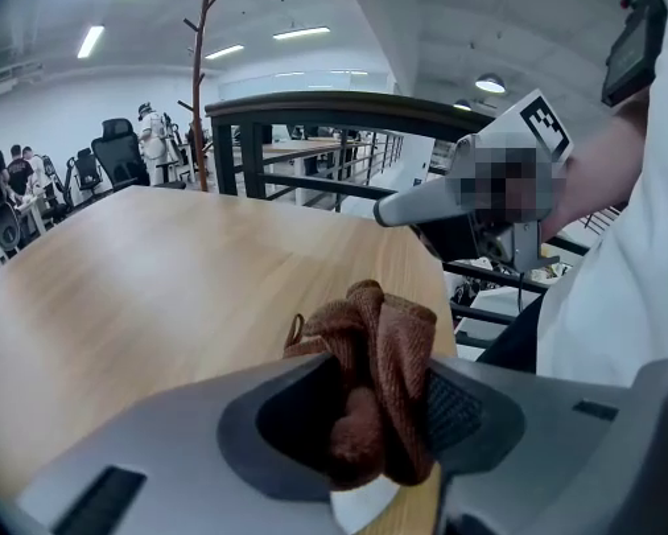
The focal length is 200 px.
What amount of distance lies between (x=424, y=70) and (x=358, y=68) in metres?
1.648

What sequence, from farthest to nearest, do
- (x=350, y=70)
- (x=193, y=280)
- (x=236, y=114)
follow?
(x=350, y=70), (x=236, y=114), (x=193, y=280)

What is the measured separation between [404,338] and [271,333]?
16.8 centimetres

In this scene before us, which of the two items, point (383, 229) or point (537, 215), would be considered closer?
point (537, 215)

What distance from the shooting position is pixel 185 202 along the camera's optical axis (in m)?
0.502

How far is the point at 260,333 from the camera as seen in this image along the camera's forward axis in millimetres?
206

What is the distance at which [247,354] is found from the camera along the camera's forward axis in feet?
0.599

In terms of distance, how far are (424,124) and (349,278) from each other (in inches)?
13.28

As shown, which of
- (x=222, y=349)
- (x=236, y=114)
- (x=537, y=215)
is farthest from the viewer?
(x=236, y=114)

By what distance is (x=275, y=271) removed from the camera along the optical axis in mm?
289

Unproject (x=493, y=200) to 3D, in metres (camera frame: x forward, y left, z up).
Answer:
(0.110, -0.113, 0.048)

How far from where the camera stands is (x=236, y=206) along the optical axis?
477mm

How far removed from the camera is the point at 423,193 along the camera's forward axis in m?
0.123

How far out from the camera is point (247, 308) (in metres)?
0.234

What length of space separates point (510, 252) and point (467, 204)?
0.063 m

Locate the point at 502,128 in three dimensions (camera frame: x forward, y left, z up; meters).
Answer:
(0.098, -0.125, 0.106)

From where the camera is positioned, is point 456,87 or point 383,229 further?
point 456,87

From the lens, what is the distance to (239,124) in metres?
0.505

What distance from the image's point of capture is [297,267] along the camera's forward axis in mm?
297

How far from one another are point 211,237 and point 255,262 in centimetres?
13.5

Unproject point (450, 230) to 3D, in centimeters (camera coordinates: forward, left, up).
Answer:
(15.3, -10.1, 3.2)

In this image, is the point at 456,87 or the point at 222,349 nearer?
the point at 222,349

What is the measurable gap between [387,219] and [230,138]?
72.5 centimetres
